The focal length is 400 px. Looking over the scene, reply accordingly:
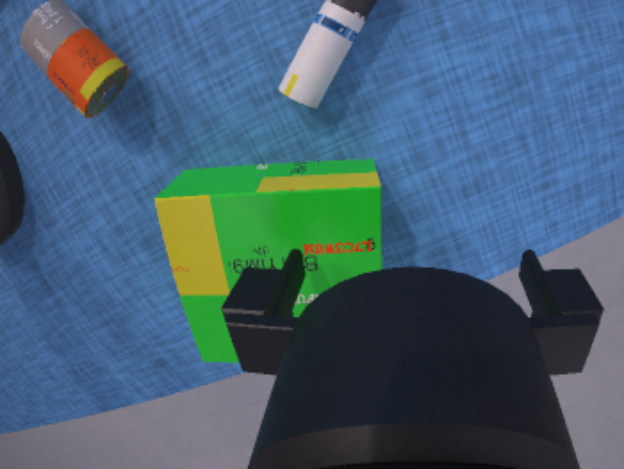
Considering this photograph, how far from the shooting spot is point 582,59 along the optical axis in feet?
0.553

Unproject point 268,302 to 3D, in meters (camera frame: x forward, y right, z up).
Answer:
(0.131, -0.015, -0.022)

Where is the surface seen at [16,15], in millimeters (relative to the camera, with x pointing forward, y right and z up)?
(177, -191, 123)

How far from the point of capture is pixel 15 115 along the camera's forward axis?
0.672 feet

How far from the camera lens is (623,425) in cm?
168.1

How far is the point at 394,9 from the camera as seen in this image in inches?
6.69

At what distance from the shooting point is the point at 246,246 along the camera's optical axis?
18.3cm

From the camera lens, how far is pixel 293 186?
0.574 feet

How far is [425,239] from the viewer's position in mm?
225

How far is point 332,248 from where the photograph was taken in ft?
0.594
